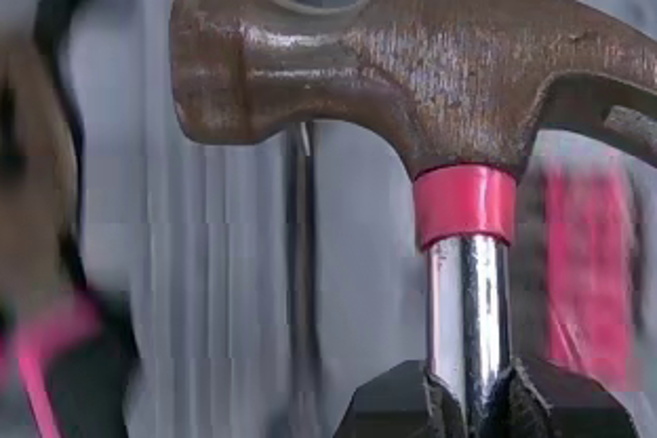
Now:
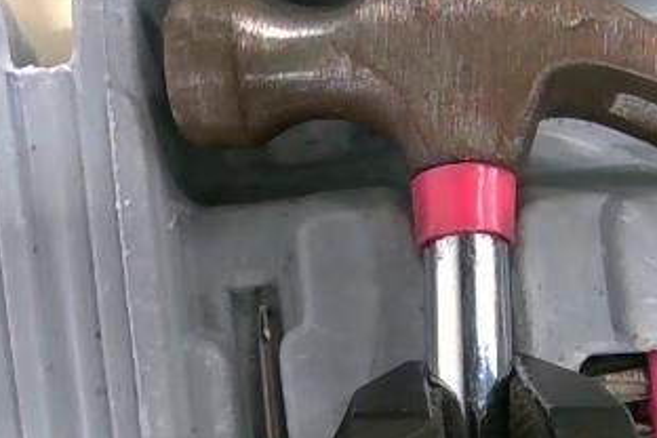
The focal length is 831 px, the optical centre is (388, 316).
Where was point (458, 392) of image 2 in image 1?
moved
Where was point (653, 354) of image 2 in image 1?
[549, 173]
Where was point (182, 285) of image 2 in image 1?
hidden
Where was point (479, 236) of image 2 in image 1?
moved
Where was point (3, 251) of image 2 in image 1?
[148, 68]
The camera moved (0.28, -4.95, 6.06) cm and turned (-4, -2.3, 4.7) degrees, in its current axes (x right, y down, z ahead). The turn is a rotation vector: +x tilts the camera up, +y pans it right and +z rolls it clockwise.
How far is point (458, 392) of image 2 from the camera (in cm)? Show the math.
In image 1: it moved, so can't triangulate
Depth by eye ~ 9.7 cm
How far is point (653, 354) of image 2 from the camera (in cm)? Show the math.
In image 1: (549, 173)
Lens distortion: small
With the camera's turn undone = (549, 173) rotated by (4, 2.3, -4.7) degrees = (572, 97)
Shift in y = 97 - 354 = -257 px
Pixels from centre = 97 - 316 = -219 px
Depth = (focal length * move down - pixels from centre * move ahead) / shift = (831 * (-4.95) - (-219) * 6.06) / (-257) = (-4113.45 - (-1327.14)) / (-257) = -2786.31 / (-257) = 10.8 cm
